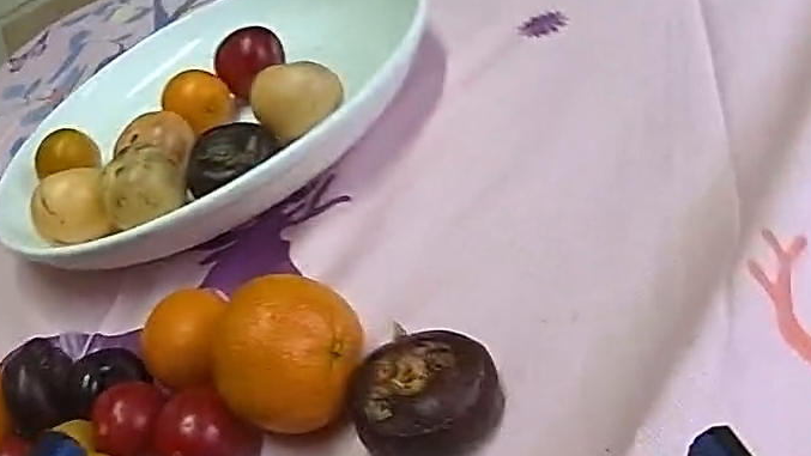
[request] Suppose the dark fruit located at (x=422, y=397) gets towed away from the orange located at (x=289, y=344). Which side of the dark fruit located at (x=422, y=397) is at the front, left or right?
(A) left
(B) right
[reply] B
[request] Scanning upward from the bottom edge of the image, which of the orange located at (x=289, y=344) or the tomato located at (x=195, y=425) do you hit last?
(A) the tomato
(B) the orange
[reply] B
